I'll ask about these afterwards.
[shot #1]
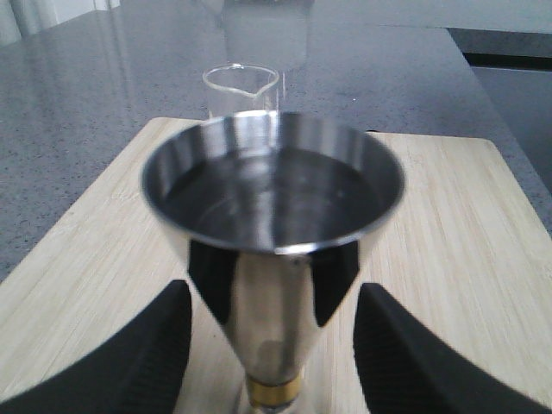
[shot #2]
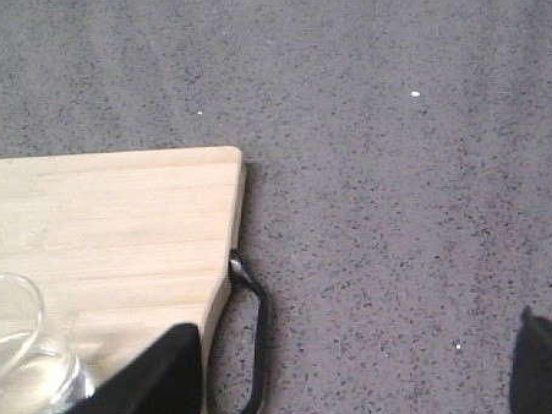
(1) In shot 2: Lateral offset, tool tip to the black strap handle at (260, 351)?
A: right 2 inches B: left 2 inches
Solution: B
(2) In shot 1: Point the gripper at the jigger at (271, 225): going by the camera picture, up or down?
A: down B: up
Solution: B
